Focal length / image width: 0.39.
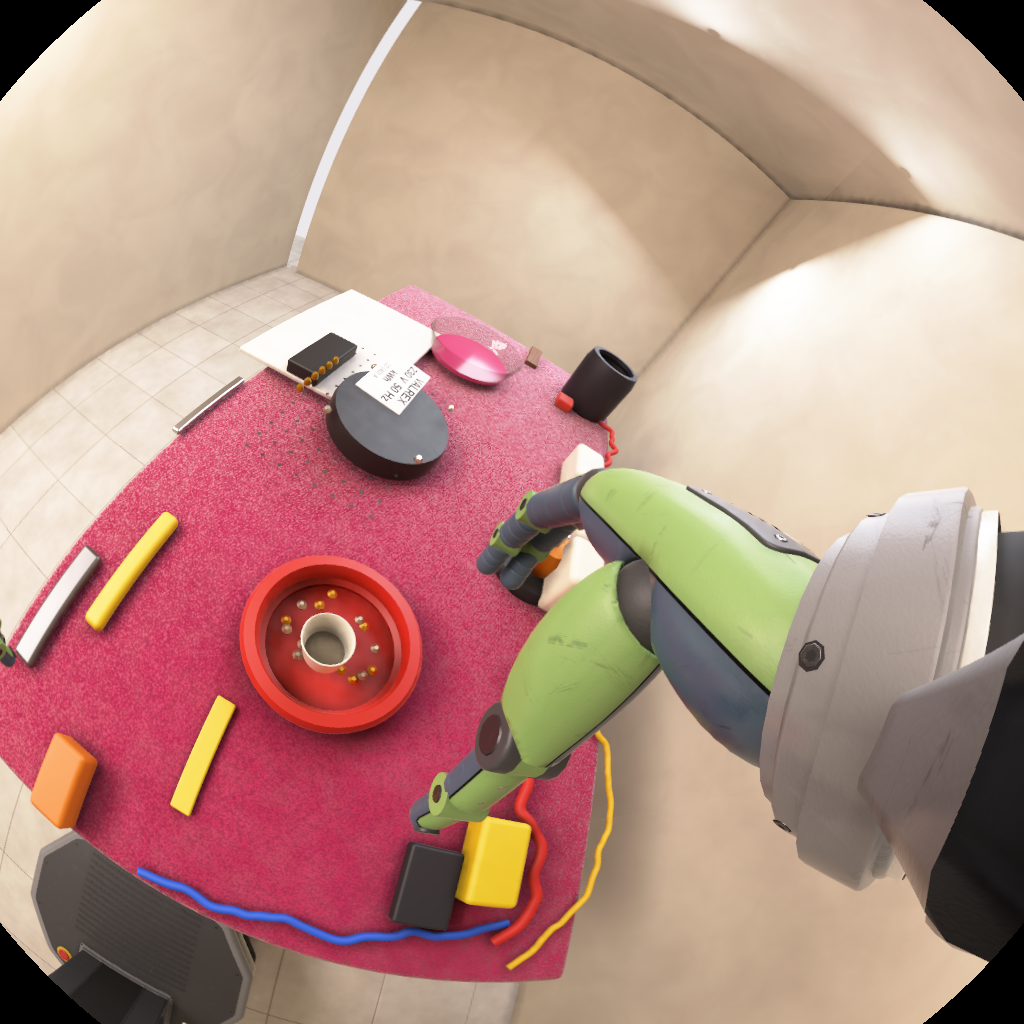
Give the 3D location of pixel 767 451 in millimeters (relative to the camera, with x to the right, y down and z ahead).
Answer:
(916, -217, 1205)

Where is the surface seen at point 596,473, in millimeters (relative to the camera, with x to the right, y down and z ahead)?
(28, -13, 130)

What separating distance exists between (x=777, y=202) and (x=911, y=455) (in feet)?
7.345

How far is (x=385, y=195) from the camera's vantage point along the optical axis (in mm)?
2067

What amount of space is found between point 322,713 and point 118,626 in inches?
13.46

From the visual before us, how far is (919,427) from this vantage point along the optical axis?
625 millimetres

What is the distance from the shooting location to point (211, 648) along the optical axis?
0.424m

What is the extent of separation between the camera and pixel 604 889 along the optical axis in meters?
0.784

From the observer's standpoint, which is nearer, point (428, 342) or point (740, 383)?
point (428, 342)

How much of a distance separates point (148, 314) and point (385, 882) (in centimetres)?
277.8

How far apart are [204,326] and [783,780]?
9.142 ft

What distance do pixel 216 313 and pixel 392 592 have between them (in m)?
2.530

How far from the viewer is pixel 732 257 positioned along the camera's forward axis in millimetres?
1976

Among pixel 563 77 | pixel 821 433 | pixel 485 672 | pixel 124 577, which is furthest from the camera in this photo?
pixel 563 77

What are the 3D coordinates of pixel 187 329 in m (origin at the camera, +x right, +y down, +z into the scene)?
(-1.936, -1.089, 1.620)

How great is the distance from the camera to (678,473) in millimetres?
1702

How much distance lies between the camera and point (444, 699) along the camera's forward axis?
572mm

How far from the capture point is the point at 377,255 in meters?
2.397

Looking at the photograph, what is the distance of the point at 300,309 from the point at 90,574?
2.582m

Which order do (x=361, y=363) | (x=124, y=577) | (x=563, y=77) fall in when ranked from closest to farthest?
(x=124, y=577) → (x=361, y=363) → (x=563, y=77)

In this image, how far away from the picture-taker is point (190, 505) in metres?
0.516

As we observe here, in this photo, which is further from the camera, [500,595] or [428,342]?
[428,342]

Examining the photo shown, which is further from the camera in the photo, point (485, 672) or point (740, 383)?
point (740, 383)
